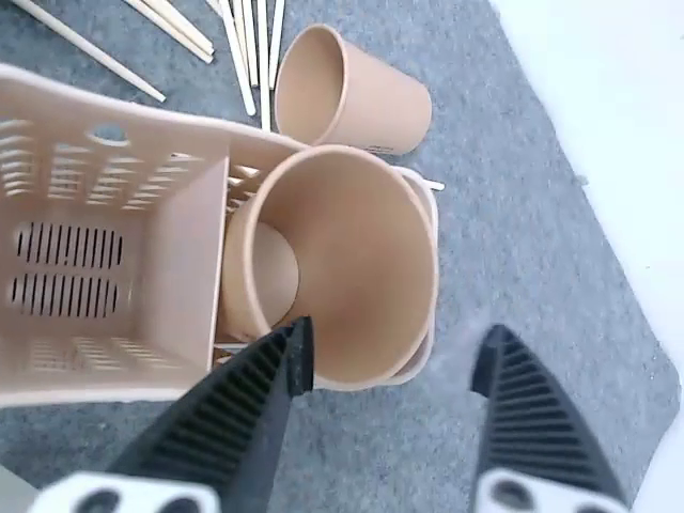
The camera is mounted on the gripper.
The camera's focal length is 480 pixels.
[request] The spot at [350, 464] is how far from the camera? Tell me briefly.
[reply] The spot at [350, 464] appears at a camera distance of 34.8 cm.
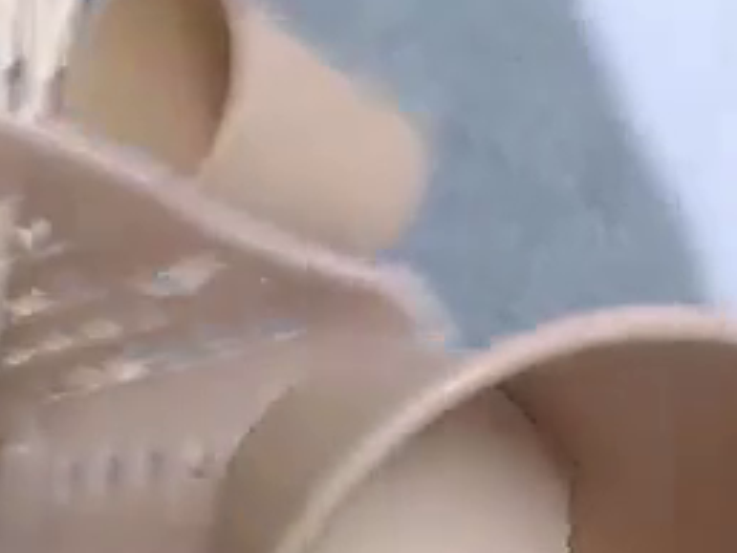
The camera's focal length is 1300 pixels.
[request] The spot at [454, 290] is how far from the camera? Tell me briefly.
[reply] The spot at [454, 290] appears at a camera distance of 47.2 cm.
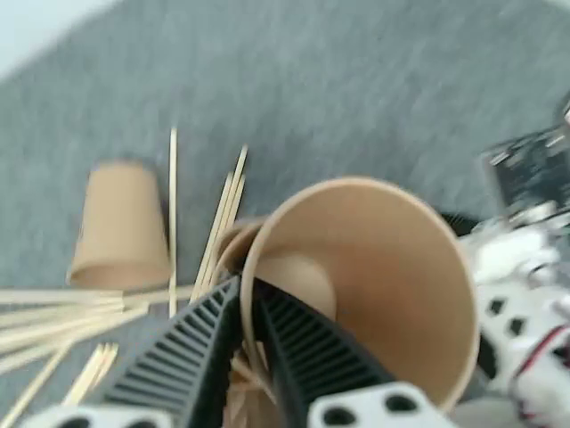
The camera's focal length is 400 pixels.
[request] The spot at [157, 269] is how far from the camera? Tell me briefly.
[reply] The spot at [157, 269] appears at a camera distance of 30.0 cm.
